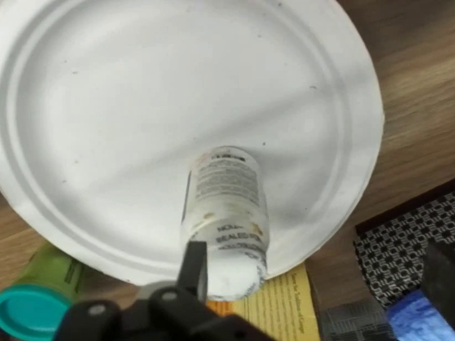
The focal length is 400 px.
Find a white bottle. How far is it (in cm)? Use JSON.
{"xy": [227, 220], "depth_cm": 18.8}
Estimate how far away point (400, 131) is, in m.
0.239
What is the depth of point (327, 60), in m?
0.202
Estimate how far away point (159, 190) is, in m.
0.258
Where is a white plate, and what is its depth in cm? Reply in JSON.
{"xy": [134, 82], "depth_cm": 21.7}
